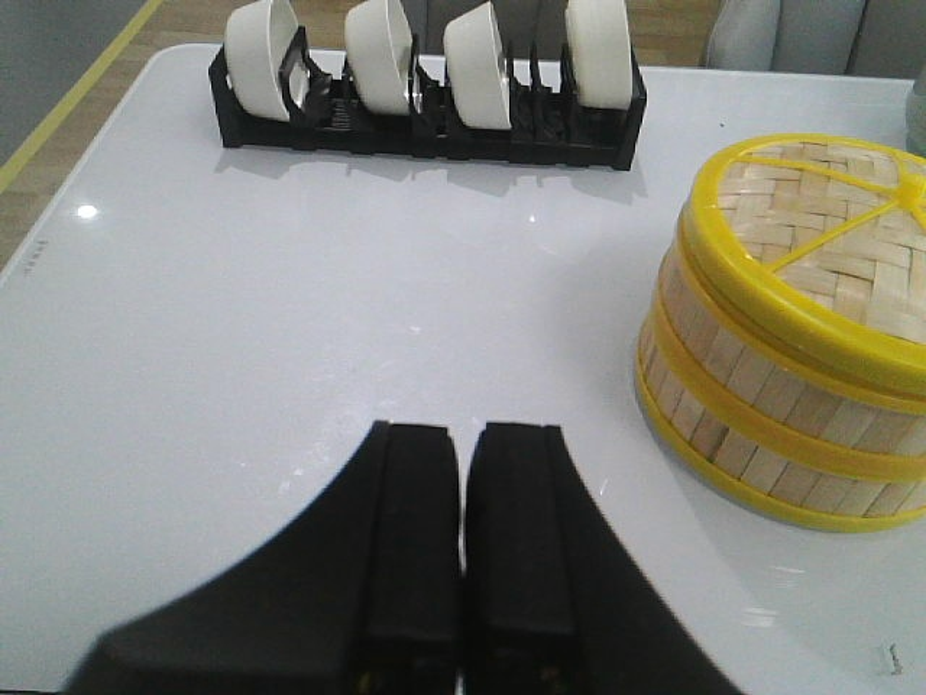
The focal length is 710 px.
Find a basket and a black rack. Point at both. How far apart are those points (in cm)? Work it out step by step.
Basket: at (783, 351), depth ≈ 36.3 cm
Black rack: at (554, 131), depth ≈ 70.3 cm
Difference across the image ≈ 21.3 cm
Depth difference = 70.3 - 36.3 = 34.0 cm
Distance = √(difference across the image² + depth difference²) = √(21.3² + 34.0²) = 40.1 cm
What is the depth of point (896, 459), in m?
0.380
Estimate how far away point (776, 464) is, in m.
0.408
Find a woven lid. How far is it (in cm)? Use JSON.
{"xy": [802, 232], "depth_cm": 38.5}
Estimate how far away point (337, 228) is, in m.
0.617
